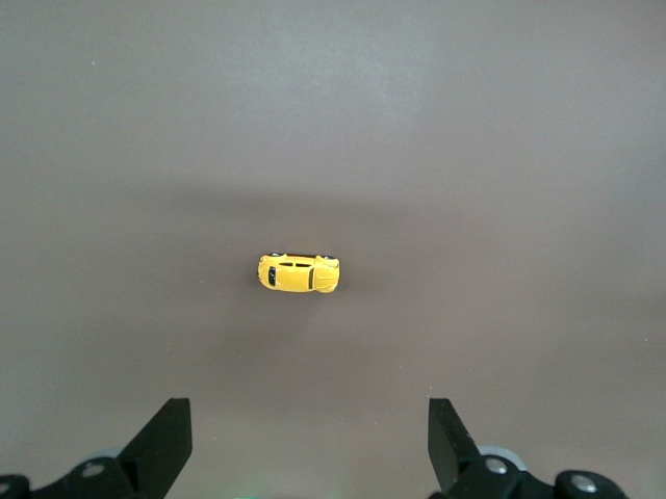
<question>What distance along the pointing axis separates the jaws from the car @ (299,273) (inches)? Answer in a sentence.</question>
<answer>For the fingertips to be even with the car @ (299,273), the arm must advance 13.7in.</answer>
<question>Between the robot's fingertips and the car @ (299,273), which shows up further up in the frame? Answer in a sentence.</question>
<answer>The car @ (299,273) is further up in the frame.</answer>
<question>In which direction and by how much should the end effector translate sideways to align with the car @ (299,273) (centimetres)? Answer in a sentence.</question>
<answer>For the fingers to line up with the car @ (299,273), the hand should shift 3.7cm to the left.</answer>
